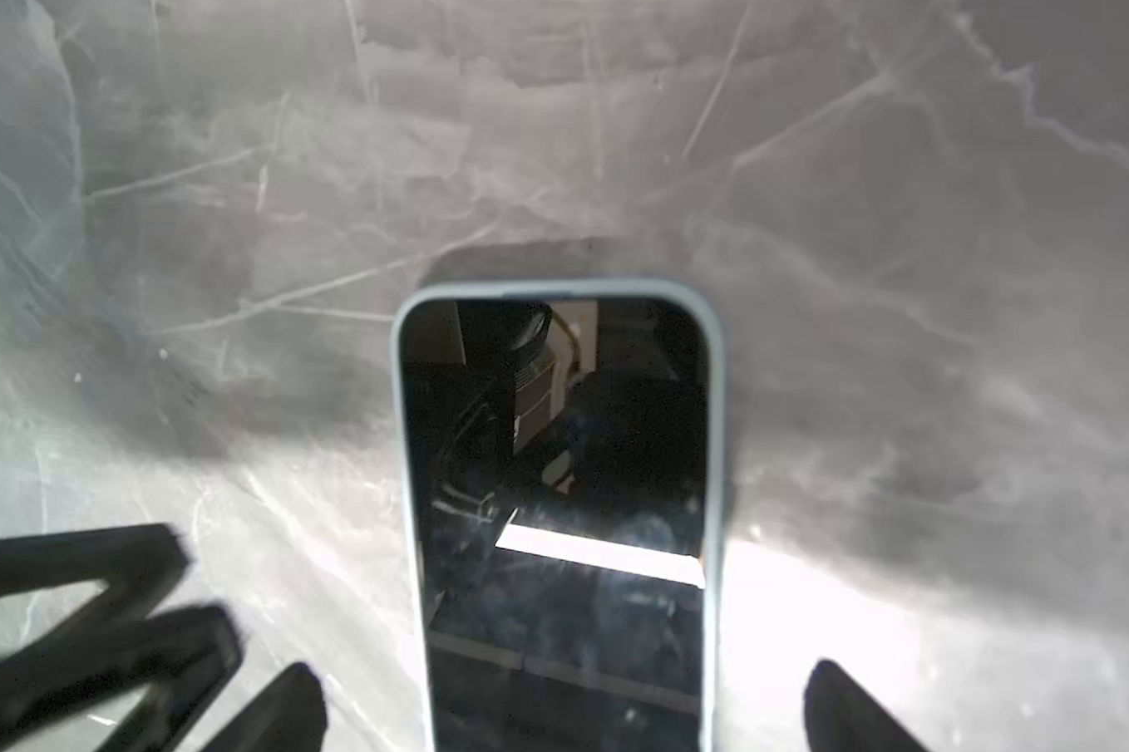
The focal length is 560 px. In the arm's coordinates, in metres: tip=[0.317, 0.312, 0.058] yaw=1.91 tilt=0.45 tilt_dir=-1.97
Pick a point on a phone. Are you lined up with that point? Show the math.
Phone: at (556, 382)
Where the gripper would land: (607, 566)
Error right in the picture ~ -0.012 m
Error up in the picture ~ 0.042 m
Picture right, in the arm's axes = (cos(yaw), sin(yaw)) = (cos(1.91), sin(1.91)) = (-0.333, 0.943)
Picture up, in the arm's axes = (-sin(yaw), cos(yaw)) = (-0.943, -0.333)
Move = error right * picture right + error up * picture up = -0.012 * (-0.333, 0.943) + 0.042 * (-0.943, -0.333) = (-0.036, -0.025) m
Goal = tip + move = (0.317, 0.312) + (-0.036, -0.025) = (0.281, 0.287) m
Length of the move = sqrt((-0.036)**2 + (-0.025)**2) = 0.044 m
Lined up (within 0.02 m)? 0.044 >= 0.02, so no
